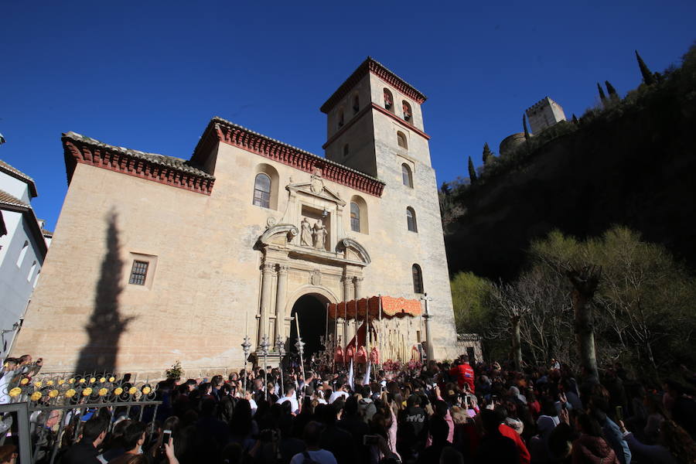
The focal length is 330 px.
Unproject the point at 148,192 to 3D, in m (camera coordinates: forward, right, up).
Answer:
(12.79, -7.75, 1.51)

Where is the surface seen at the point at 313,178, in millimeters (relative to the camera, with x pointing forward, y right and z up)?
(17422, -1818, 2839)

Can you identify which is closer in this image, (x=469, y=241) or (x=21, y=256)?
(x=21, y=256)

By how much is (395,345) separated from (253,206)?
944cm

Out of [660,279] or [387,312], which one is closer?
[387,312]

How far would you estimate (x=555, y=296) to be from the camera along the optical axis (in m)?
21.8

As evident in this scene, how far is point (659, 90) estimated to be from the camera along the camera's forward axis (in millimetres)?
27938

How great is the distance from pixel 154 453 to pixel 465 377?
21.4ft

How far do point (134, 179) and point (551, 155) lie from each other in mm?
40661

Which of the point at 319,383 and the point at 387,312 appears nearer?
the point at 319,383

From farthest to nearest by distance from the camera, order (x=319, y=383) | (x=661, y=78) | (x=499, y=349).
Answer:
(x=661, y=78)
(x=499, y=349)
(x=319, y=383)

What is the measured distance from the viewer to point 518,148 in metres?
42.2

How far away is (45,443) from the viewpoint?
178 inches

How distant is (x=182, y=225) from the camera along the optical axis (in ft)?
42.6

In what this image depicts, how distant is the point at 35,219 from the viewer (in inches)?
728

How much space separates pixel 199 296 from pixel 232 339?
6.63 ft

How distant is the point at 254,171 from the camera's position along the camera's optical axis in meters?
15.6

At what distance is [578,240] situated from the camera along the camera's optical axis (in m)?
28.7

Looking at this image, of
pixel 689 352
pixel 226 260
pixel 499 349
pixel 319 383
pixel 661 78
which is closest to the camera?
pixel 319 383

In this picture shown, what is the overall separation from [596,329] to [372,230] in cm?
1478

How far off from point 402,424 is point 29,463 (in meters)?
4.30

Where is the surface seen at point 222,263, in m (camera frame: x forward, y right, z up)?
(13.15, -5.01, -1.25)

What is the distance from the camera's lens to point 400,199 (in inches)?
814
